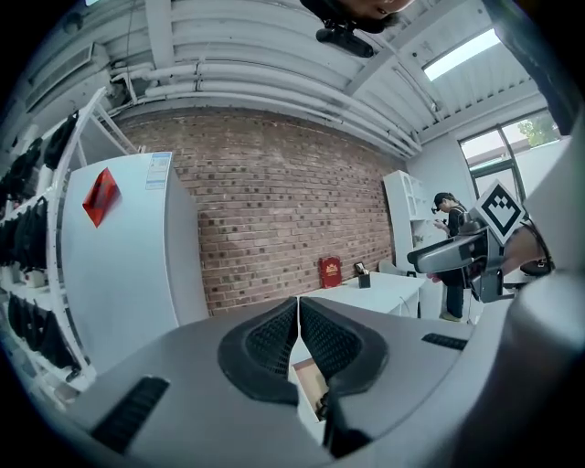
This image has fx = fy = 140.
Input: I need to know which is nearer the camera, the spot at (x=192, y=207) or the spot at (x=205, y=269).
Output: the spot at (x=192, y=207)
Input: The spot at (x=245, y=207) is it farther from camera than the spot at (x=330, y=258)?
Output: no
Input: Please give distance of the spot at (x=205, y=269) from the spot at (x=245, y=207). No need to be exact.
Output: Somewhere around 53 centimeters.
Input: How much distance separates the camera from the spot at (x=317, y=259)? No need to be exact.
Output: 120 centimeters from the camera.
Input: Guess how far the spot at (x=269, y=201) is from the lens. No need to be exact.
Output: It's 107 centimeters away.
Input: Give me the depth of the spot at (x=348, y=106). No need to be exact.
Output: Around 119 centimeters.
